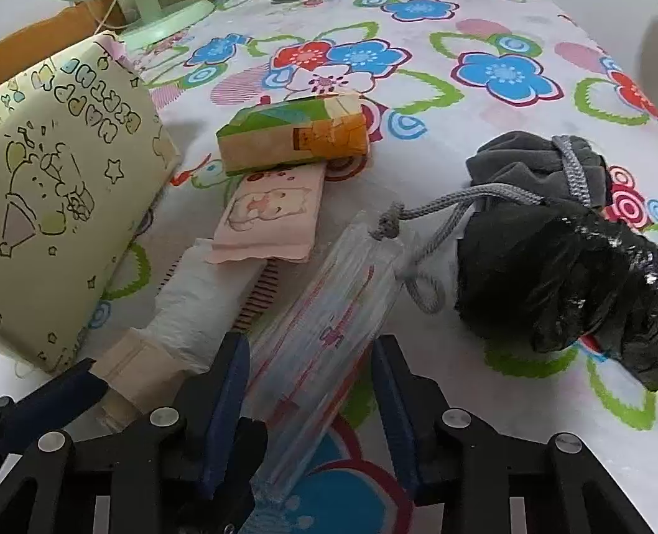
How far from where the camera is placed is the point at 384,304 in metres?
0.137

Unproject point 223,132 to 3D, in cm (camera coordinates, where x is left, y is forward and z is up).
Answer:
(5.1, 17.3, 6.5)

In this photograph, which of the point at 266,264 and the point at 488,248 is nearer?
the point at 488,248

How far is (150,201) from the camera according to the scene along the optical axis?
201 millimetres

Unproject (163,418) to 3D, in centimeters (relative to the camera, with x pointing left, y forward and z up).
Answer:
(3.5, 7.3, -3.4)

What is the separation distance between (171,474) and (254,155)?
5.86 inches

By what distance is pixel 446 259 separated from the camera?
0.151 metres

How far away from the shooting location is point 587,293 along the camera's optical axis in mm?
96

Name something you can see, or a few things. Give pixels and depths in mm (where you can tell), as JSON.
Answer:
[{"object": "black bag", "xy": [594, 286], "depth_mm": 94}, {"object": "clear plastic packet", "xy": [326, 321]}, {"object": "grey drawstring pouch", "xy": [538, 165], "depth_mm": 131}]

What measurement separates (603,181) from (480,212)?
0.191 ft

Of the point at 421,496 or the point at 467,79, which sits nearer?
the point at 421,496

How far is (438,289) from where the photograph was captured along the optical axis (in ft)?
0.470

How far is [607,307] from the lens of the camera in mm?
94

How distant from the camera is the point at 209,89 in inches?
11.34

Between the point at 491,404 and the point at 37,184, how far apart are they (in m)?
0.190

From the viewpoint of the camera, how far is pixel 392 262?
0.147 m

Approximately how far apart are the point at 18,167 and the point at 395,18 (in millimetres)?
352

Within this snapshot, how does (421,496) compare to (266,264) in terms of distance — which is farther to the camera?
(266,264)
